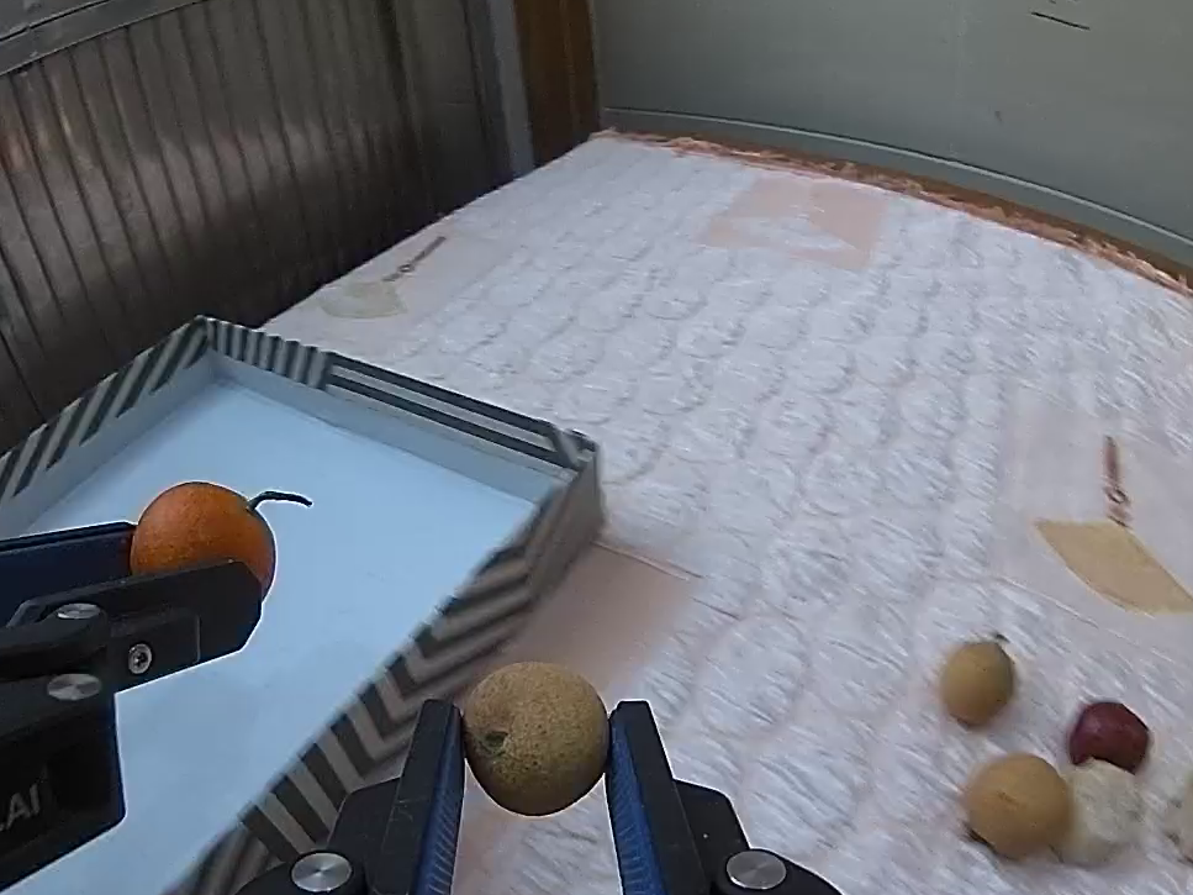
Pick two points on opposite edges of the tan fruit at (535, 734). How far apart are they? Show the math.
Physical span ≈ 2.4 cm
Edge pixels: (535, 662), (535, 816)
Span in pixels = 816 - 662 = 154 px
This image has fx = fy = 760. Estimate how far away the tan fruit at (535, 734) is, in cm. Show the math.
Depth = focal length × physical span / span in pixels = 760 × 2.4 / 154 = 11.8 cm
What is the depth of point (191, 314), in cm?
50.8
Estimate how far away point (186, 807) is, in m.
0.193
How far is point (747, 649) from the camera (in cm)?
21.3
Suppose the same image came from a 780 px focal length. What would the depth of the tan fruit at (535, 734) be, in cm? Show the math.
Depth = focal length × physical span / span in pixels = 780 × 2.4 / 154 = 12.2 cm
